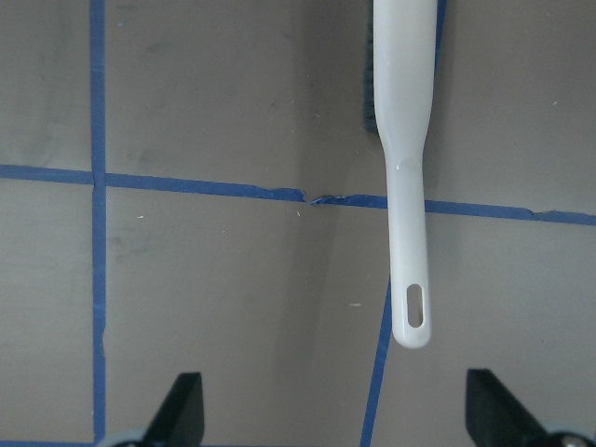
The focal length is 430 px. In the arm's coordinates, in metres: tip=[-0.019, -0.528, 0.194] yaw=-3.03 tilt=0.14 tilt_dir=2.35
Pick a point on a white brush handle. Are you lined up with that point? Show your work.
White brush handle: pixel (404, 23)
Going straight down, the gripper lands at: (294, 247)
Error right in the picture ≈ 0.065 m
Error up in the picture ≈ 0.155 m
Picture right, in the arm's axes = (cos(yaw), sin(yaw)) = (cos(-3.03), sin(-3.03)) = (-0.994, -0.111)
Picture up, in the arm's axes = (-sin(yaw), cos(yaw)) = (0.111, -0.994)
Move = error right * picture right + error up * picture up = 0.065 * (-0.994, -0.111) + 0.155 * (0.111, -0.994) = (-0.047, -0.161) m
Target = tip + move = (-0.019, -0.528) + (-0.047, -0.161) = (-0.066, -0.689) m
Distance to move = sqrt((-0.047)^2 + (-0.161)^2) = 0.168 m
Lined up (within 0.02 m)? 0.168 >= 0.02, so no
